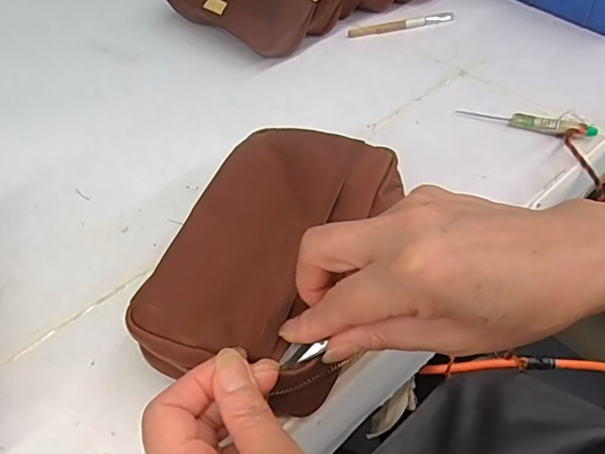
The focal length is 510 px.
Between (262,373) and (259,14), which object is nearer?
(262,373)

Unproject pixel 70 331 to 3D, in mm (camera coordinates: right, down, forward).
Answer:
(-157, 70, 345)

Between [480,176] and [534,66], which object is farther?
[534,66]

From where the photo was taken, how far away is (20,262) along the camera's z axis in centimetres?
38.8

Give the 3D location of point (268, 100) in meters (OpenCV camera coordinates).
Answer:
(-0.035, -0.128, 0.517)

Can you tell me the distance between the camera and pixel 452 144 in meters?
0.459

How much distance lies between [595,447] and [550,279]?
1.006ft

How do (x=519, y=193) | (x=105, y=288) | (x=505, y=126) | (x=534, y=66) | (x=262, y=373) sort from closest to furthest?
(x=262, y=373)
(x=105, y=288)
(x=519, y=193)
(x=505, y=126)
(x=534, y=66)

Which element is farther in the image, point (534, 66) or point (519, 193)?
point (534, 66)

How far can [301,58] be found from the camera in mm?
569

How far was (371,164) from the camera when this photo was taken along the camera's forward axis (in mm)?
341

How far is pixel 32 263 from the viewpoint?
387mm

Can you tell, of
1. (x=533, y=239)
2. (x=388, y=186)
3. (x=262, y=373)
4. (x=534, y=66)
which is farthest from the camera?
(x=534, y=66)

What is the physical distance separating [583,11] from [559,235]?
48.9cm

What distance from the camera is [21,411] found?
311mm

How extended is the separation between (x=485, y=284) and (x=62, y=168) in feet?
1.317

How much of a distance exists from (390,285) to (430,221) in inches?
1.19

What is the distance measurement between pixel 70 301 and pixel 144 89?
0.276 meters

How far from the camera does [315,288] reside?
243 mm

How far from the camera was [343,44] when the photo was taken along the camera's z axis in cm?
59.2

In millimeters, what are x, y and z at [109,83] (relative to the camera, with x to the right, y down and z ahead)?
(-213, -158, 565)

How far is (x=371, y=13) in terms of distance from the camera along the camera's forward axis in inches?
25.35

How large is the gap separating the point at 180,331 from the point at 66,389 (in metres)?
0.104
